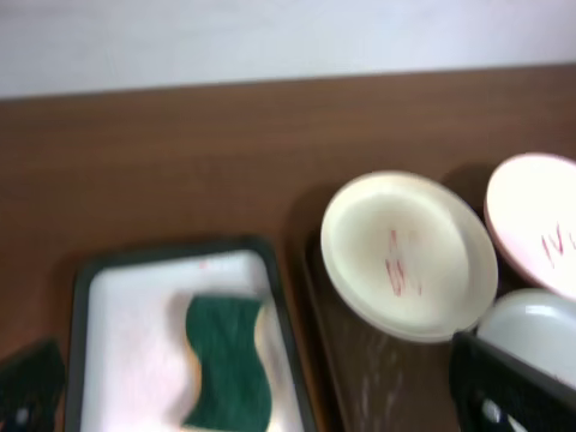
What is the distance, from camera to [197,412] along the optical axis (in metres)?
0.293

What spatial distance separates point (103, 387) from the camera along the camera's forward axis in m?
0.309

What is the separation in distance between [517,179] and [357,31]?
302 mm

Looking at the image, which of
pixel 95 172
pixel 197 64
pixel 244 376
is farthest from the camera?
pixel 197 64

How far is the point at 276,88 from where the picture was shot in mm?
594

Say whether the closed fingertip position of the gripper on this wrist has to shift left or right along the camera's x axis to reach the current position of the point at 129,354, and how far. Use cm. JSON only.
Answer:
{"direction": "left", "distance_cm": 13.0}

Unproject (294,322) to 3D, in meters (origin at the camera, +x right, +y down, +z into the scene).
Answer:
(0.006, 0.103, 0.378)

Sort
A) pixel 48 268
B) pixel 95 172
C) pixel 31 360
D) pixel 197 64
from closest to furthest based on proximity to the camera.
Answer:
1. pixel 31 360
2. pixel 48 268
3. pixel 95 172
4. pixel 197 64

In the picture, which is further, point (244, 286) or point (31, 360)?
point (244, 286)

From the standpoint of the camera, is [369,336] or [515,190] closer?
[369,336]

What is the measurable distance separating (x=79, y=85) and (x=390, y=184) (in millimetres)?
441

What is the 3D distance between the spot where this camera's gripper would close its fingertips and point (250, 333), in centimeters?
25.2

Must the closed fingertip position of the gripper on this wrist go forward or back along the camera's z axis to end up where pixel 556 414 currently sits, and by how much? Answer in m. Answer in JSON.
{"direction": "back", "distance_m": 0.029}

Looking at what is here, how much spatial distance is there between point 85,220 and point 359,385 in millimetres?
329

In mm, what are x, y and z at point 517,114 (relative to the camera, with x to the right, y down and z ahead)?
(359, -159, 636)

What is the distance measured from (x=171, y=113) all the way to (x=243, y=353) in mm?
353

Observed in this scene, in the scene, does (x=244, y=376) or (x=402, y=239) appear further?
(x=402, y=239)

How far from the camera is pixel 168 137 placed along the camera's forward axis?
1.654 ft

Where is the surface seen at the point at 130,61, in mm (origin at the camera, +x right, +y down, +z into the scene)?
(-217, -212, 518)

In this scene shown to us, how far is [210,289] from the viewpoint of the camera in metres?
0.374

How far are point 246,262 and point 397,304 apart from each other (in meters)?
0.159

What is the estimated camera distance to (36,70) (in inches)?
19.31

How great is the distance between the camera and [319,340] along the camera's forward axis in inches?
14.52

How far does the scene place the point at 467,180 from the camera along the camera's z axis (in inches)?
20.98

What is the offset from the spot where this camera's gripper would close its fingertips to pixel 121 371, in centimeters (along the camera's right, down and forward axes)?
(-13.3, 9.8, 22.4)

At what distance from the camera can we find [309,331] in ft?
1.231

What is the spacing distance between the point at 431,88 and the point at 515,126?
0.138 meters
